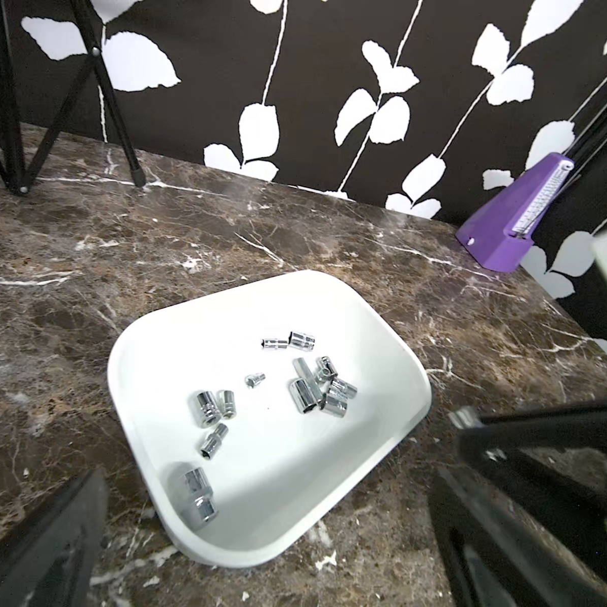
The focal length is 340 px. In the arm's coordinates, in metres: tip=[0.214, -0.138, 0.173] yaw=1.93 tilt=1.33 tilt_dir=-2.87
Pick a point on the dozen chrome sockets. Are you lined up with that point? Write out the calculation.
Dozen chrome sockets: pixel (307, 393)
Where the gripper would land if lowered vertically: (180, 599)
Gap right in the image ≈ 0.086 m
Gap up in the image ≈ 0.138 m
Image right, in the arm's axes = (cos(yaw), sin(yaw)) = (cos(1.93), sin(1.93)) = (-0.352, 0.936)
Image up, in the arm's axes = (-sin(yaw), cos(yaw)) = (-0.936, -0.352)
Move = gap right × image right + gap up × image up = 0.086 × (-0.352, 0.936) + 0.138 × (-0.936, -0.352) = (-0.159, 0.032) m
New position = tip + move = (0.214, -0.138) + (-0.159, 0.032) = (0.055, -0.106) m
Length of the move = √((-0.159)² + 0.032²) = 0.162 m
Lined up (within 0.02 m)? 0.162 ≥ 0.02, so no
